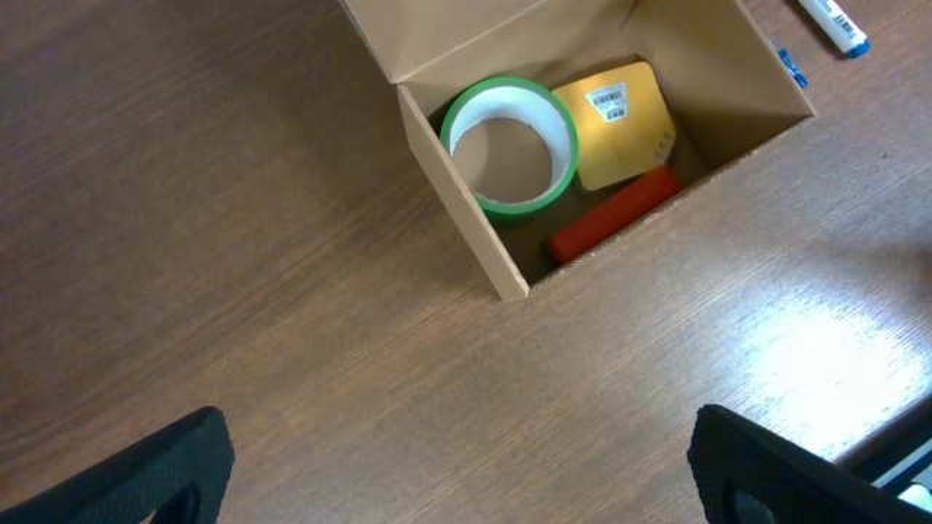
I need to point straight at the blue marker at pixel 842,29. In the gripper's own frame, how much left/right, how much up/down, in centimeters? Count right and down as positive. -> +28.5, -7.5
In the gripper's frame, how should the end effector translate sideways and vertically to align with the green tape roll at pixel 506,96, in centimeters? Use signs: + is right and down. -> +2.6, -3.3
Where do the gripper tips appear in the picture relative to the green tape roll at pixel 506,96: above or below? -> below
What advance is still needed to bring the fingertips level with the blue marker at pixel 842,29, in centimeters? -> 32.6
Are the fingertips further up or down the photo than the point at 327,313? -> down
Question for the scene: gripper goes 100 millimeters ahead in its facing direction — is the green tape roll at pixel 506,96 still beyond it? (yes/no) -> yes
